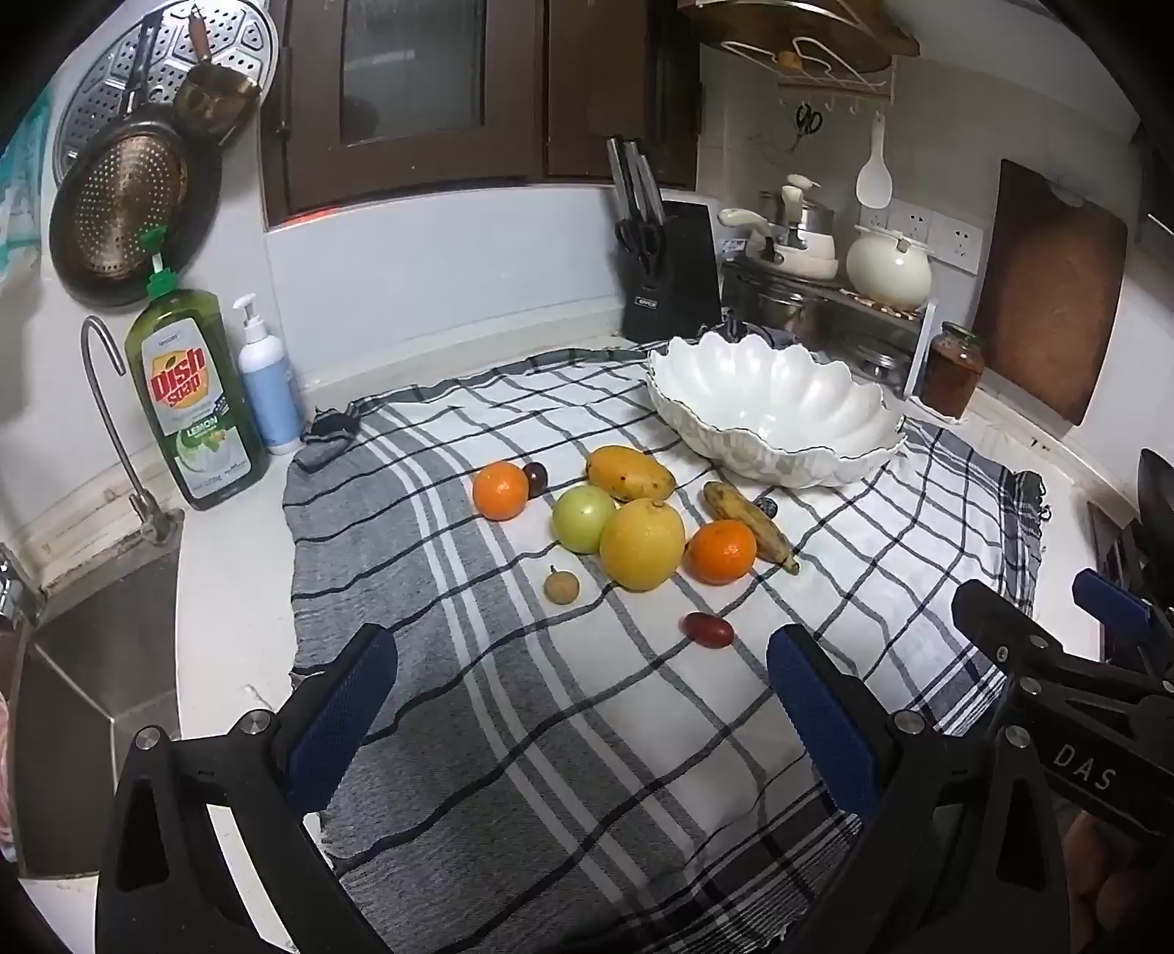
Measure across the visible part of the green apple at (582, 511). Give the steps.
Physical size ~ 5.0 cm
Edges: (566, 549), (594, 486)
Size in pixels = sqrt((594 - 566)**2 + (549 - 486)**2) = 69 px
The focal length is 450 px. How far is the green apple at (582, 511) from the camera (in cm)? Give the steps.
Depth = focal length * physical size / size in pixels = 450 * 5.0 / 69 = 32.6 cm
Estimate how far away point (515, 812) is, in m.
0.188
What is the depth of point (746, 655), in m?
0.264
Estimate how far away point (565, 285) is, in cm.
64.2
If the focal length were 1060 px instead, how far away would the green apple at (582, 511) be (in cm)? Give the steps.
Depth = focal length * physical size / size in pixels = 1060 * 5.0 / 69 = 76.8 cm
